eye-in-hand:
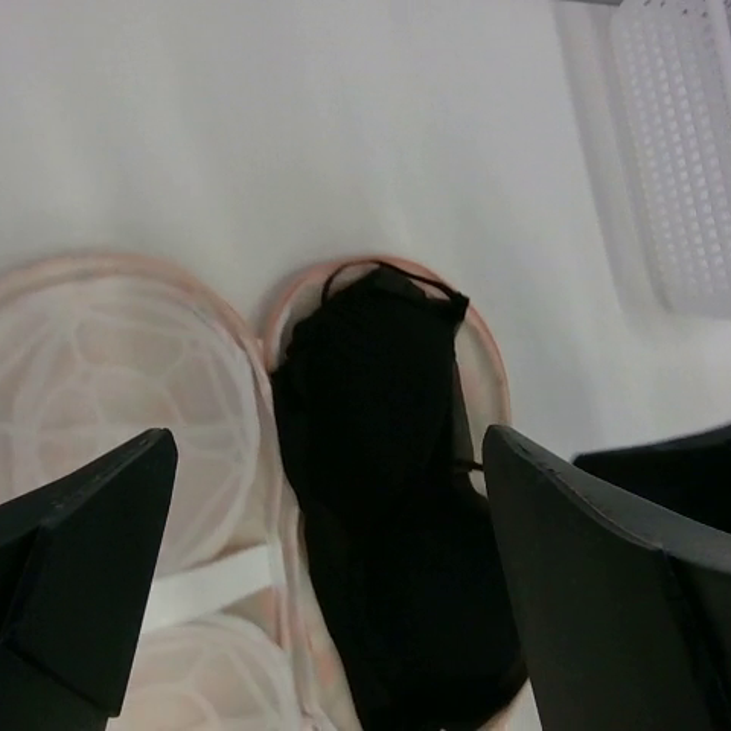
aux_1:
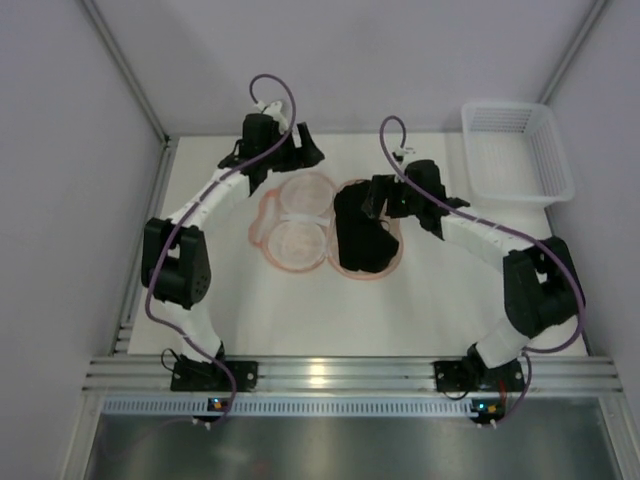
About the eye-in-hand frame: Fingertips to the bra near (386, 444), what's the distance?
About 0.203 m.
